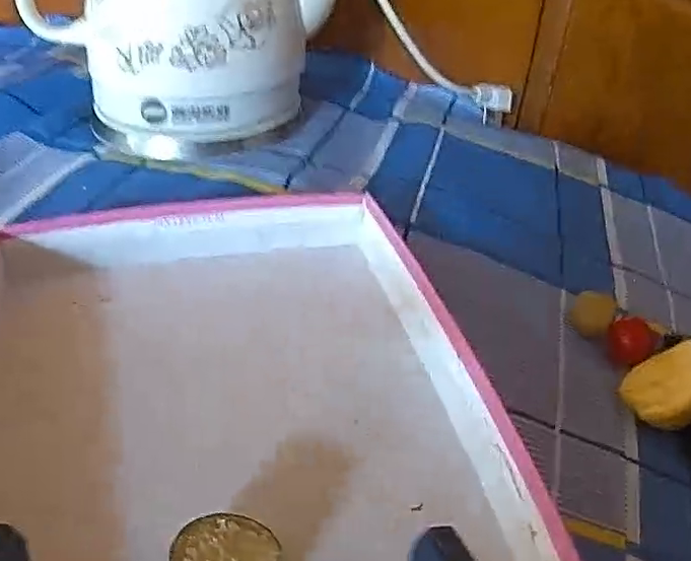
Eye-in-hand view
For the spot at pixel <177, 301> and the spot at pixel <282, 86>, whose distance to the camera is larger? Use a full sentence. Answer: Between the spot at pixel <282, 86> and the spot at pixel <177, 301>, the one that lies farther from the camera is the spot at pixel <282, 86>.
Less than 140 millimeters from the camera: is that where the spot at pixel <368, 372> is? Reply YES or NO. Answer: NO.
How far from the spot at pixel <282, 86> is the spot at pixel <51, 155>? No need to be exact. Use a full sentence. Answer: Going straight from the spot at pixel <51, 155> to the spot at pixel <282, 86> covers 159 millimeters.
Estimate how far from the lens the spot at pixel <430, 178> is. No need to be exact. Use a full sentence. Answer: The camera is separated from the spot at pixel <430, 178> by 406 millimeters.
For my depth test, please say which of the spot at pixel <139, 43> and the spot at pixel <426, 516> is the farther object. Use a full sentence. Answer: Between the spot at pixel <139, 43> and the spot at pixel <426, 516>, the greater distance from the camera belongs to the spot at pixel <139, 43>.
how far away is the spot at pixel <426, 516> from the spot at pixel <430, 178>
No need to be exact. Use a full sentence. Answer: The segment joining the spot at pixel <430, 178> and the spot at pixel <426, 516> has a length of 247 millimeters.
